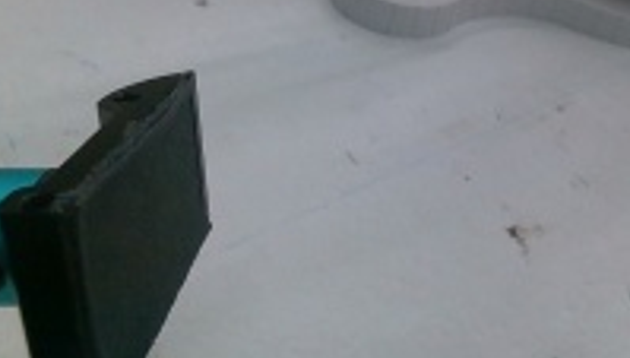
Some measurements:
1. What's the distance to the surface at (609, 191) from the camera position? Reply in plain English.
The range from the camera to the surface at (609, 191) is 0.234 m.
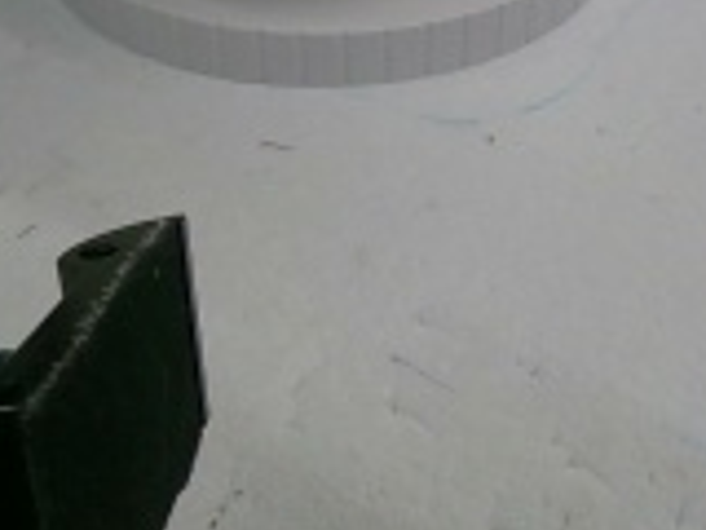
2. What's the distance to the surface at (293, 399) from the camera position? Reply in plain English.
The range from the camera to the surface at (293, 399) is 0.174 m.
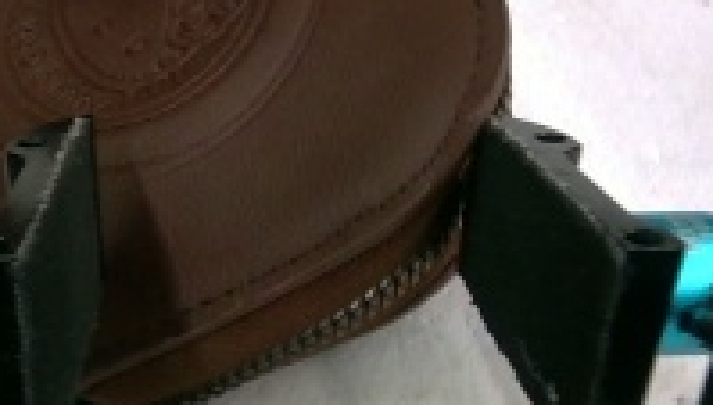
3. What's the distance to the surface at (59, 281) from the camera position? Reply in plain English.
The range from the camera to the surface at (59, 281) is 0.075 m.
